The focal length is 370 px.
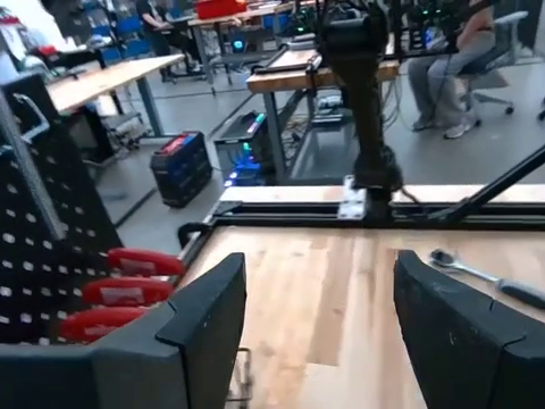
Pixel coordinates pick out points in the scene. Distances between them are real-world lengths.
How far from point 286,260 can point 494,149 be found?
2563 millimetres

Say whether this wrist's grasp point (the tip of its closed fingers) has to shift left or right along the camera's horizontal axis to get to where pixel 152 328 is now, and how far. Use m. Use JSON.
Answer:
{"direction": "left", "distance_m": 0.035}

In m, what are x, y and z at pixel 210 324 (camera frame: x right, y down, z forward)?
(-0.012, 0.023, 0.070)

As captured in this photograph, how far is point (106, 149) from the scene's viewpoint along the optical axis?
3533 mm

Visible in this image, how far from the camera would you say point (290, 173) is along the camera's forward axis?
2449mm

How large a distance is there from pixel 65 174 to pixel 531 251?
70.9 centimetres

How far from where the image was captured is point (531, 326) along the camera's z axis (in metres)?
0.062

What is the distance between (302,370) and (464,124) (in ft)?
10.153

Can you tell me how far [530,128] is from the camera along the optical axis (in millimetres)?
2828

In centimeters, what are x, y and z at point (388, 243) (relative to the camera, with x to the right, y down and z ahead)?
(22.7, 7.6, 70.7)

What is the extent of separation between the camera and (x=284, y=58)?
2316 mm

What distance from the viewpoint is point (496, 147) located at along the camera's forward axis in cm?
266.9

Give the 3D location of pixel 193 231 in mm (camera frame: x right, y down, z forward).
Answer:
(-174, 59, 825)

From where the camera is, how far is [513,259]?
613 mm

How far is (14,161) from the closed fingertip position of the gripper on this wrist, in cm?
26.4

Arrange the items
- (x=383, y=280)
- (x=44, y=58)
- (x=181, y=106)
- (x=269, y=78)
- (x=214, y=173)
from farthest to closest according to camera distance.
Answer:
(x=181, y=106) → (x=44, y=58) → (x=214, y=173) → (x=269, y=78) → (x=383, y=280)

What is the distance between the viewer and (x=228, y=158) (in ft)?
7.531

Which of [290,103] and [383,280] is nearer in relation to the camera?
[383,280]

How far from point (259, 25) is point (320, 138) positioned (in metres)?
2.910

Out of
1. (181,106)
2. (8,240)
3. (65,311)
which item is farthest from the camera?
(181,106)

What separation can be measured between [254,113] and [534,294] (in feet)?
7.312

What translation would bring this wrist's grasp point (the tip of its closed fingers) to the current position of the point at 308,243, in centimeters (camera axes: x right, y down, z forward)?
(5.9, 6.0, 64.3)

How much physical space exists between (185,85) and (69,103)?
3.270 metres

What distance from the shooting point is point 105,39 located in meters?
4.101

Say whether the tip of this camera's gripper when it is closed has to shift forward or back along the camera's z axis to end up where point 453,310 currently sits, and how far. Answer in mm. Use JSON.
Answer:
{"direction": "back", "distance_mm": 38}

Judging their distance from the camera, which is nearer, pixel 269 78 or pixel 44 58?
pixel 269 78

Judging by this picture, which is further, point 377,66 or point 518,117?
point 518,117
